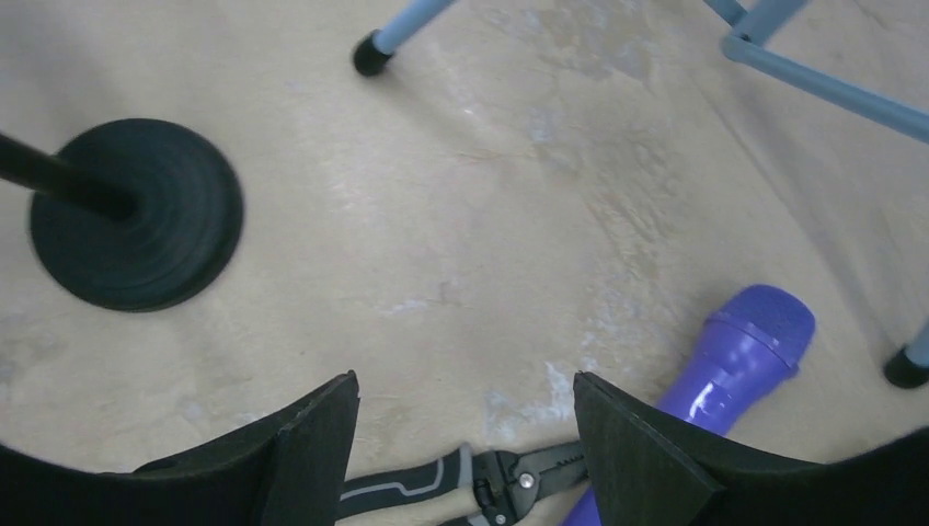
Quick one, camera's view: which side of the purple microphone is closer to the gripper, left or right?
left
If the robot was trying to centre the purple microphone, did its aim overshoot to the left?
yes
